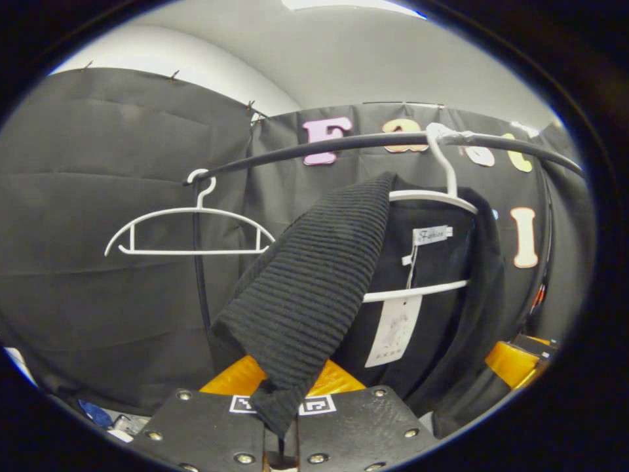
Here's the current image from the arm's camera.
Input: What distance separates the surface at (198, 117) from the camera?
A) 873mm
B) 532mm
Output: A) 873mm
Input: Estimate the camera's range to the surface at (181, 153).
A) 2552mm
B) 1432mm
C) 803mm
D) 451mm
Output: C) 803mm
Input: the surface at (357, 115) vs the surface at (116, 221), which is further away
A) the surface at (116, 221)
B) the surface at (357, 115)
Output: B) the surface at (357, 115)
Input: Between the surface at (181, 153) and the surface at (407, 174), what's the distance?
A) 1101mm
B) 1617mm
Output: A) 1101mm
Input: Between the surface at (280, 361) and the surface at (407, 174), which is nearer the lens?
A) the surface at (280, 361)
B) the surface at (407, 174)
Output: A) the surface at (280, 361)
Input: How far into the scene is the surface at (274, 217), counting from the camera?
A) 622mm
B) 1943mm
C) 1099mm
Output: C) 1099mm
